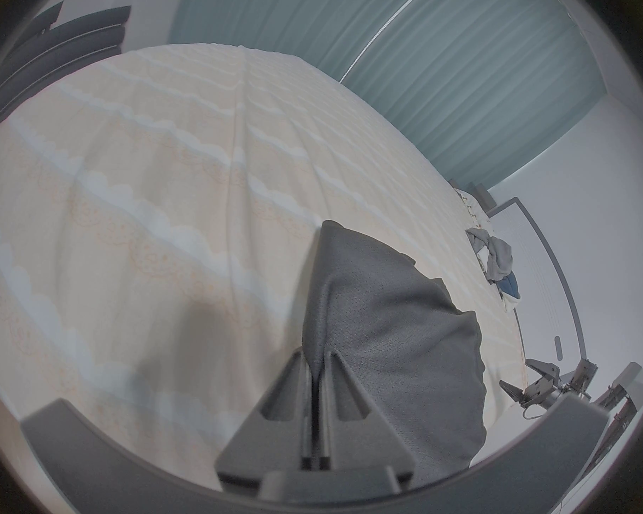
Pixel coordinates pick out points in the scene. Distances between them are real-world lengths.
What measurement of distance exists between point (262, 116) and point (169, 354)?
9.63 inches

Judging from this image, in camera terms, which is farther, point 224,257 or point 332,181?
point 332,181

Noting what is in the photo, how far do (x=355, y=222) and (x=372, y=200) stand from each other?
0.069 meters

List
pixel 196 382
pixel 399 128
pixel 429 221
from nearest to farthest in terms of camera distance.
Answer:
pixel 196 382
pixel 429 221
pixel 399 128

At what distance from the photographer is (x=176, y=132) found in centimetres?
10.6

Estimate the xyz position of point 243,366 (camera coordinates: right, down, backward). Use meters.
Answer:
(-0.037, 0.053, -0.076)

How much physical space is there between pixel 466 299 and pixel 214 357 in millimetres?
417

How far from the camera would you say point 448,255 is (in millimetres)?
333

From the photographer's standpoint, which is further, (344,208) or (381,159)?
(381,159)

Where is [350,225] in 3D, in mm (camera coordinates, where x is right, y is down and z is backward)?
(28, -30, -176)

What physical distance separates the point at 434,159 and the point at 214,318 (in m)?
1.869

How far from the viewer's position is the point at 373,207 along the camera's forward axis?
222 mm

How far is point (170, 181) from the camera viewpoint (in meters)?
0.091

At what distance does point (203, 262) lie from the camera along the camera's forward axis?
0.086 metres

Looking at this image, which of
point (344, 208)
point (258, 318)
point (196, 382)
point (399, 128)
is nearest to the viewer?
point (196, 382)

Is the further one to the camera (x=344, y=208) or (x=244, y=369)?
(x=344, y=208)

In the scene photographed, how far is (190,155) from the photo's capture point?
10.6cm

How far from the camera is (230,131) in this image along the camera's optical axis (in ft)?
0.457

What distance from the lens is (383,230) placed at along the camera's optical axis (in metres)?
0.211

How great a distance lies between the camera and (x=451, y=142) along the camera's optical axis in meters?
1.191

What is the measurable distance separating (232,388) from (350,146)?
33.7cm

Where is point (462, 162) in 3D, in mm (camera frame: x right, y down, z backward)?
(1289, -854, -1306)

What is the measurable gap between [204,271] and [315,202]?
0.357 feet
